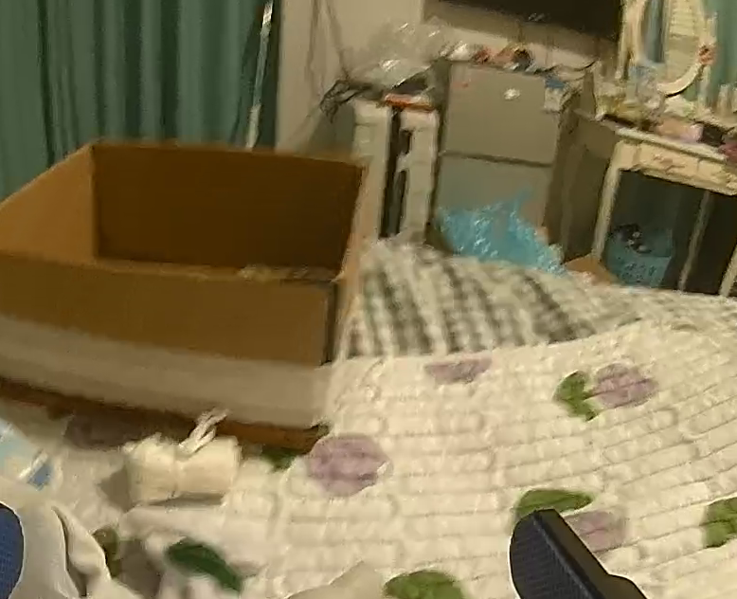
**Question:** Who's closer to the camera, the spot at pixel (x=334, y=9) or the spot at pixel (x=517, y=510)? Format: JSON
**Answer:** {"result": "spot at pixel (x=517, y=510)"}

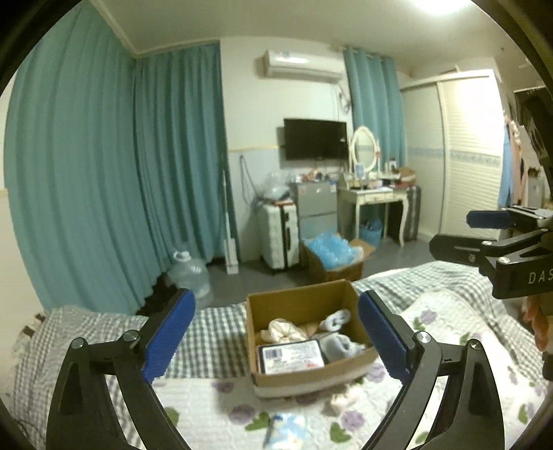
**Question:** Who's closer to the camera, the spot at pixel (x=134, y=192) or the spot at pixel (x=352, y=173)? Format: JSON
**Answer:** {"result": "spot at pixel (x=134, y=192)"}

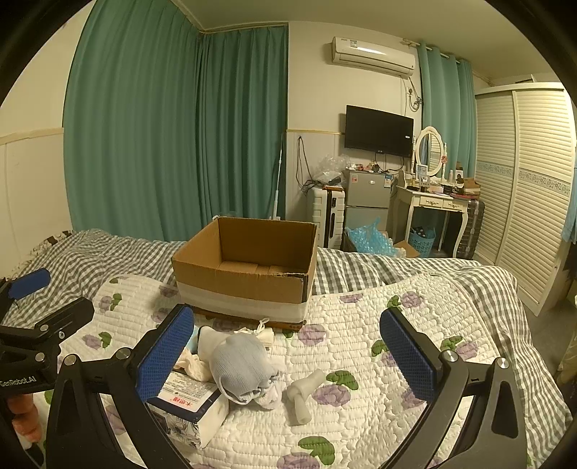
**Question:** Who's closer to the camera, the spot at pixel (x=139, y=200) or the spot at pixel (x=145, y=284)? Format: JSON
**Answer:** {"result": "spot at pixel (x=145, y=284)"}

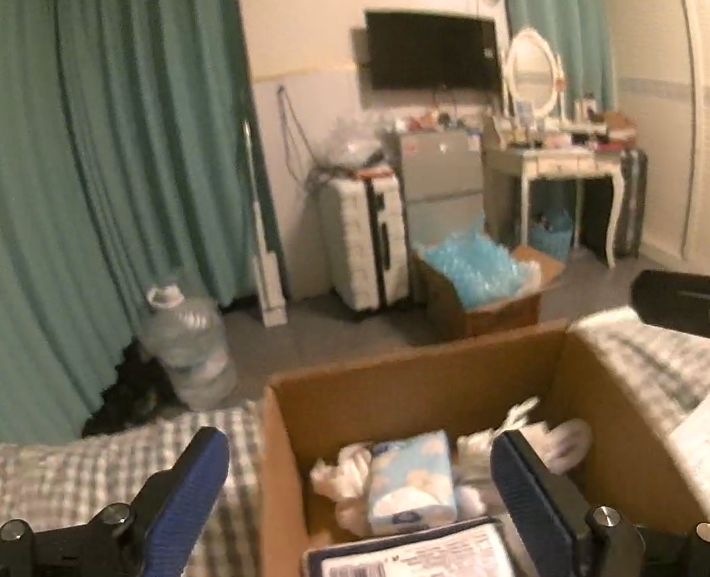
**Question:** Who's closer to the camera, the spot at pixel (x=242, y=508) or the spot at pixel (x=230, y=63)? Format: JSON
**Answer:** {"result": "spot at pixel (x=242, y=508)"}

